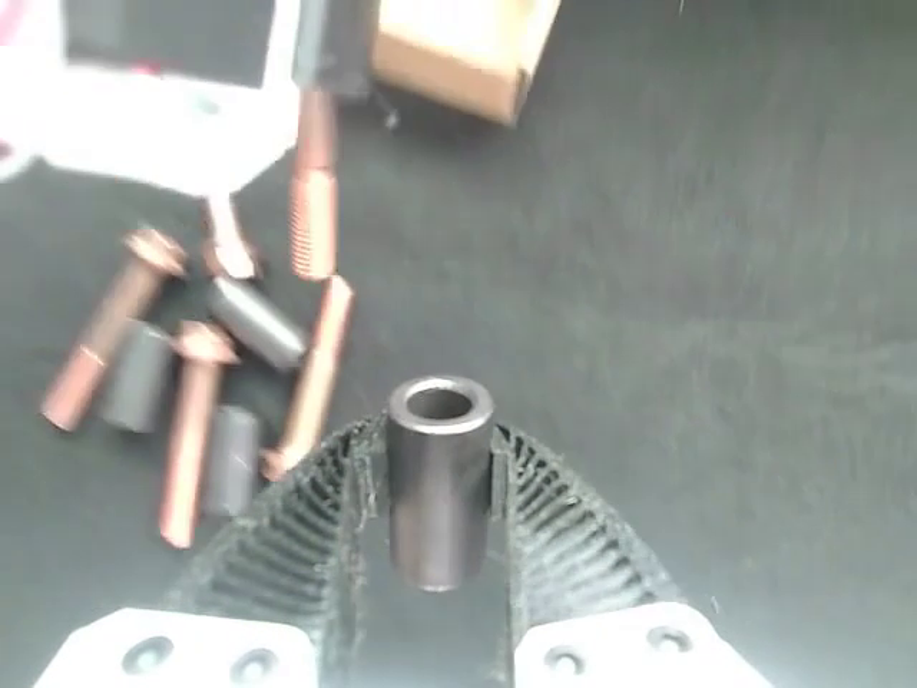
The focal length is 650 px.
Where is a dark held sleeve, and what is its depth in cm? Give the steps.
Position in the image: (437, 482)
Endpoints: (440, 376), (440, 591)
Apparent size = 591 - 376 = 215 px
Real size ≈ 4.2 cm
Depth = focal length · real size / apparent size = 650 · 4.2 / 215 = 12.7 cm
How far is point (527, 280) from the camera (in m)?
0.251
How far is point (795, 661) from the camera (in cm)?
23.2
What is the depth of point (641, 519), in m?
0.240
